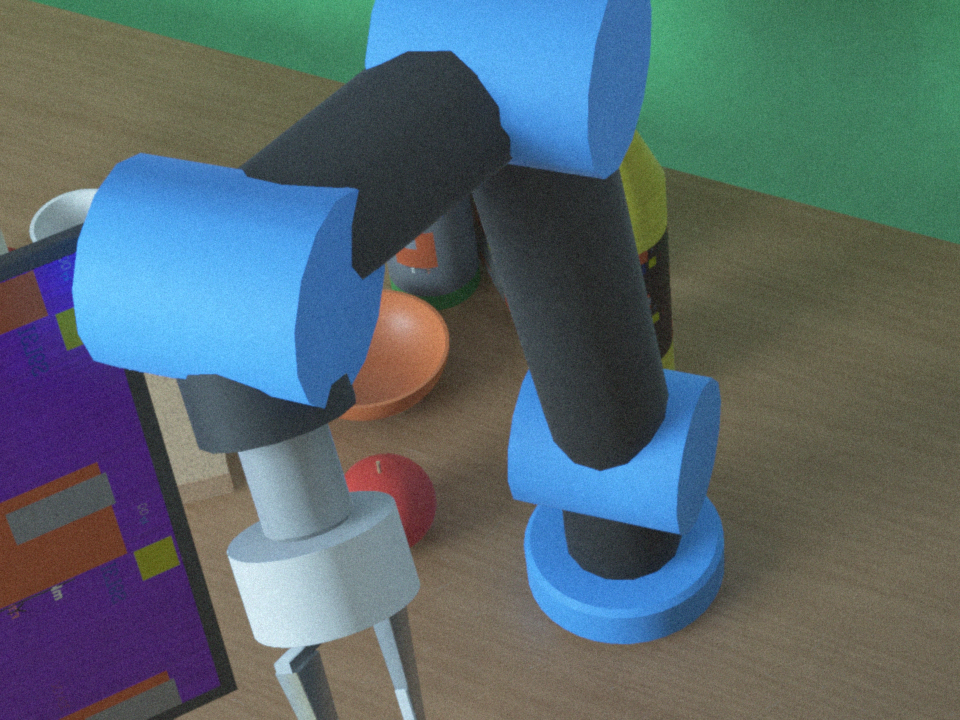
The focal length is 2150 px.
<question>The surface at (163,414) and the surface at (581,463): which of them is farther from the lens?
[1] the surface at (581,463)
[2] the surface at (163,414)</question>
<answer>2</answer>
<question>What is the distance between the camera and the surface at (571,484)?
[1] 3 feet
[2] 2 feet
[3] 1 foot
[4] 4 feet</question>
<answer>4</answer>
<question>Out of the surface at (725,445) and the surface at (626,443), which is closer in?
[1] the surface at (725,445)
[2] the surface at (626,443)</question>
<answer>2</answer>
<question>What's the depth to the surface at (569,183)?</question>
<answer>3 feet.</answer>
